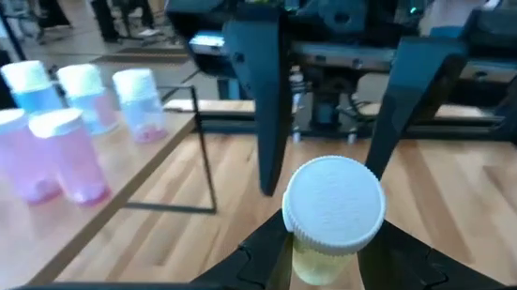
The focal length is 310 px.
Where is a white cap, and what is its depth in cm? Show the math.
Pixel: (333, 198)
Endpoints: (289, 182), (379, 227)
Size in the image = sqrt((379 - 289)**2 + (227 - 182)**2) = 101 px
Physical size ~ 2.8 cm
Distance = focal length * physical size / size in the image = 310 * 2.8 / 101 = 8.6 cm
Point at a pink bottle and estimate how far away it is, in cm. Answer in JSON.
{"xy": [58, 126], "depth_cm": 18.0}
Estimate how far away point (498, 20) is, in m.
0.134
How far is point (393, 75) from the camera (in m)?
0.137
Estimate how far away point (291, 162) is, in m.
0.524
